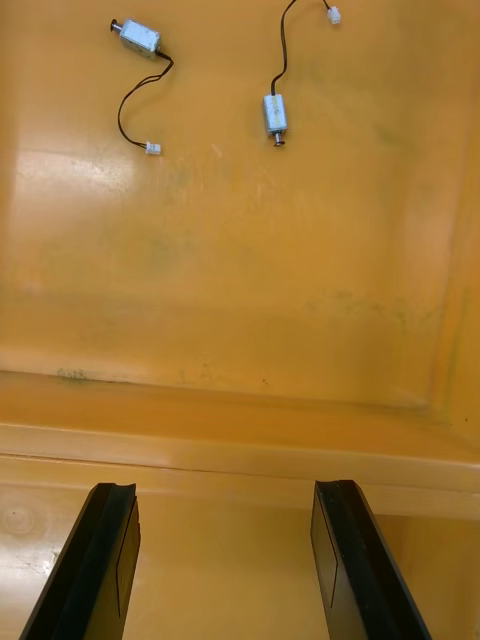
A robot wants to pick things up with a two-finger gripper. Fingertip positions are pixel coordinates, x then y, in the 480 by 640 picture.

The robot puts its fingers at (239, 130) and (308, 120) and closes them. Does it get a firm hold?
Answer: Yes

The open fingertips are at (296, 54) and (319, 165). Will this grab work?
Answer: No

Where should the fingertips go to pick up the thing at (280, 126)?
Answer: [[246, 127], [301, 118]]

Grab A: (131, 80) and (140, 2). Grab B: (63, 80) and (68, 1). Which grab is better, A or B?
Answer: A

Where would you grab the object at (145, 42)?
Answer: [[125, 68], [146, 12]]

